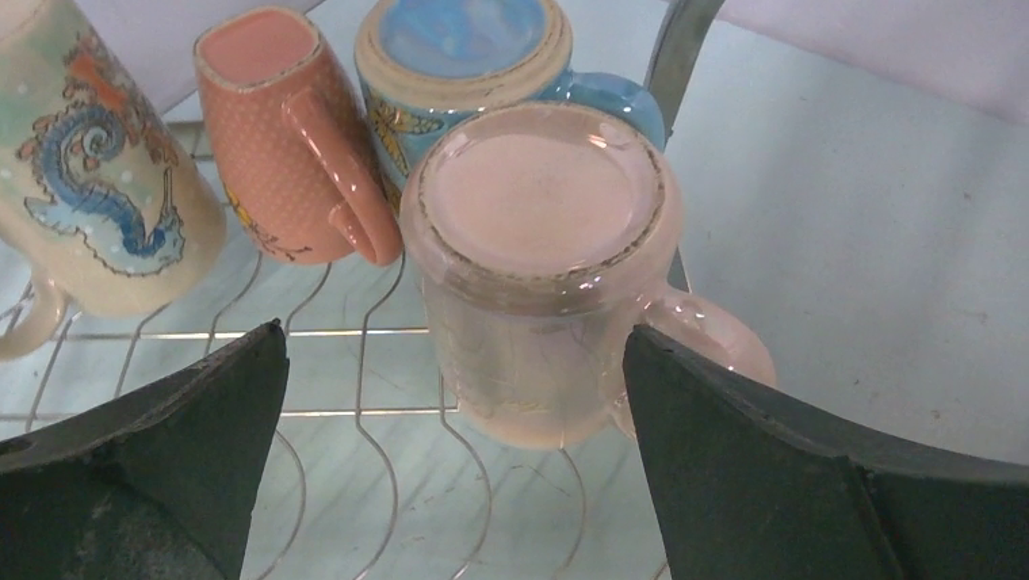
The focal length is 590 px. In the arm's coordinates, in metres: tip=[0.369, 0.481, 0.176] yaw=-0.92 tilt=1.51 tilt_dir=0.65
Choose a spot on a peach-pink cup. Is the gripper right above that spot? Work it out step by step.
Peach-pink cup: at (293, 149)
Going straight down, the gripper lands at: (480, 498)
Offset right in the picture ≈ -0.071 m
Offset up in the picture ≈ 0.110 m
Picture right, in the arm's axes = (cos(yaw), sin(yaw)) = (cos(-0.92), sin(-0.92)) = (0.606, -0.796)
Picture up, in the arm's axes = (-sin(yaw), cos(yaw)) = (0.796, 0.606)
Move = offset right × picture right + offset up × picture up = -0.071 × (0.606, -0.796) + 0.110 × (0.796, 0.606) = (0.045, 0.123) m
Target = tip + move = (0.369, 0.481) + (0.045, 0.123) = (0.414, 0.604) m
Distance to move = √(0.045² + 0.123²) = 0.131 m
Lined up (within 0.02 m)? 0.131 ≥ 0.02, so no
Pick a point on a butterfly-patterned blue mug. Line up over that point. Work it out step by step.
Butterfly-patterned blue mug: at (465, 44)
Going straight down, the gripper lands at: (480, 498)
Offset right in the picture ≈ 0.004 m
Offset up in the picture ≈ 0.120 m
Picture right, in the arm's axes = (cos(yaw), sin(yaw)) = (cos(-0.92), sin(-0.92)) = (0.606, -0.796)
Picture up, in the arm's axes = (-sin(yaw), cos(yaw)) = (0.796, 0.606)
Move = offset right × picture right + offset up × picture up = 0.004 × (0.606, -0.796) + 0.120 × (0.796, 0.606) = (0.098, 0.070) m
Target = tip + move = (0.369, 0.481) + (0.098, 0.070) = (0.467, 0.551) m
Distance to move = √(0.098² + 0.070²) = 0.120 m
Lined up to begin with (within 0.02 m)? 0.120 ≥ 0.02, so no
